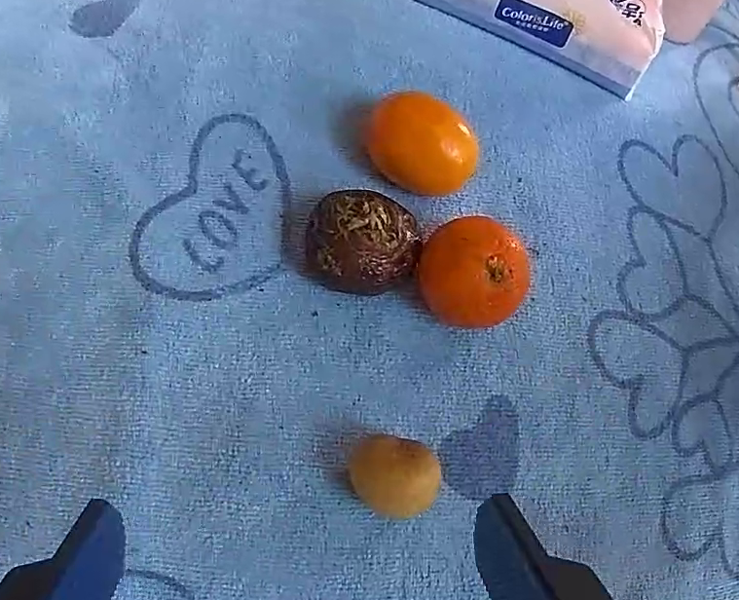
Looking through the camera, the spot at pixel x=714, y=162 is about 28.2 cm away.
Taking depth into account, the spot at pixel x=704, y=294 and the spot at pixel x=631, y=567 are 12.7 cm apart.
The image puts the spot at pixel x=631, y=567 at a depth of 19.2 cm.
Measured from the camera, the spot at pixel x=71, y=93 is 21.9 cm away.
